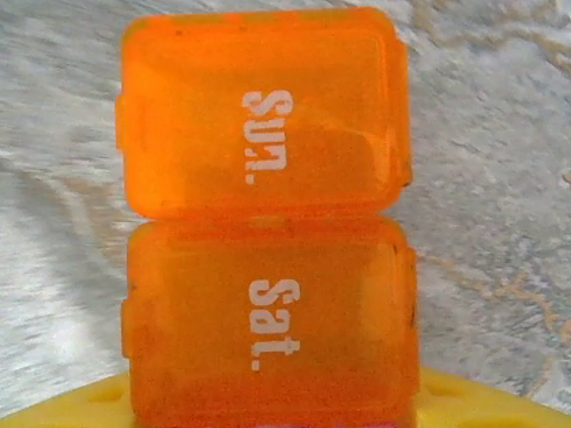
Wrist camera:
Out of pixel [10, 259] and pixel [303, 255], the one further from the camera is pixel [10, 259].
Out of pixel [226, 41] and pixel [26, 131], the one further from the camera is pixel [26, 131].
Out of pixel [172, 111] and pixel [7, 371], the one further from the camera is pixel [7, 371].
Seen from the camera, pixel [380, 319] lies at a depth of 72 millimeters.
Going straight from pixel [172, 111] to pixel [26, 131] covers 81 millimeters.
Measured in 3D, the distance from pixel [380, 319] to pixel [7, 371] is 108 millimeters.
